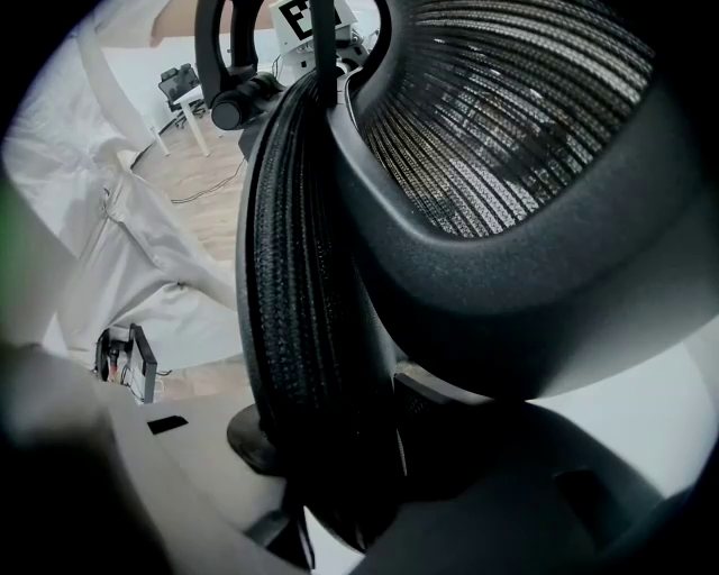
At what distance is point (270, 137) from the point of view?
0.283ft

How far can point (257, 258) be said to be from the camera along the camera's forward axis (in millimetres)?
76

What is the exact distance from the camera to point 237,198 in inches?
41.18

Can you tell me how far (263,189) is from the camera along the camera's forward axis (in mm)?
80

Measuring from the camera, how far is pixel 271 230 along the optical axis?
0.257ft

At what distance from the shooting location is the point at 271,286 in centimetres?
7.6
